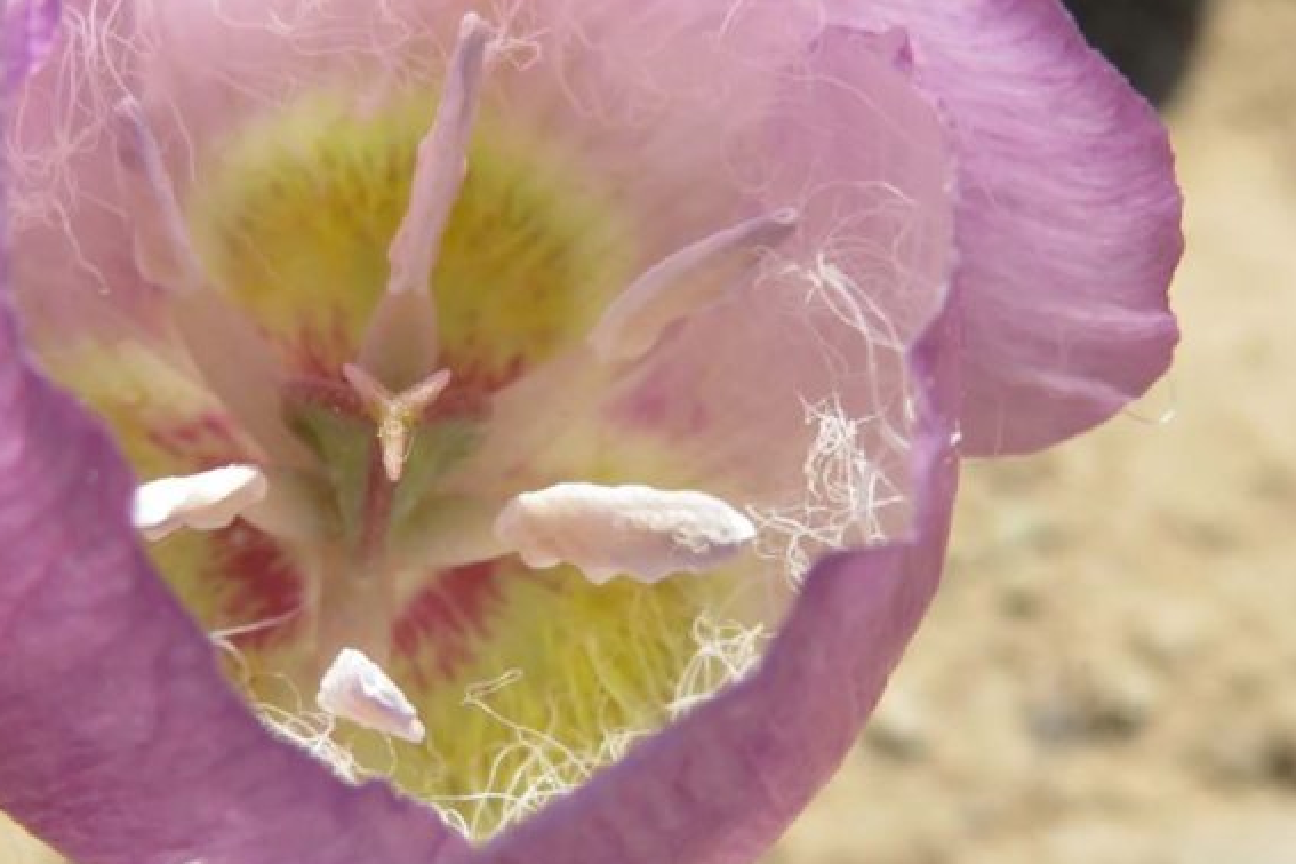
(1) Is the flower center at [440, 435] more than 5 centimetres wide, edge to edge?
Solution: No.
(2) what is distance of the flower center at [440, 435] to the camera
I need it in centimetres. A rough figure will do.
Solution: The distance between the lens and the flower center at [440, 435] is 10 centimetres.
